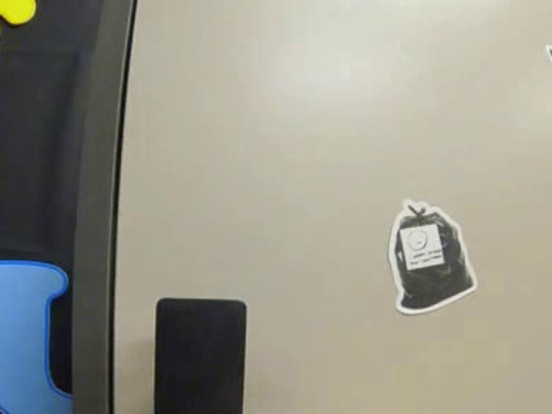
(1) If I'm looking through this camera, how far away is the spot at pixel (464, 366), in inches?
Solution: ~6.9 inches
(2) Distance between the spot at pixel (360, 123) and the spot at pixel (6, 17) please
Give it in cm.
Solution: ~78.2 centimeters
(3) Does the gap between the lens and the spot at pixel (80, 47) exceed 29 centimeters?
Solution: yes
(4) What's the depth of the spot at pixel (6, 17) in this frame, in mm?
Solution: ~666 millimeters
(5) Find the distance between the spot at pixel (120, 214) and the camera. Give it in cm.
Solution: ~17.2 centimeters
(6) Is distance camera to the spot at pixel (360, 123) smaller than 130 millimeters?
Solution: no
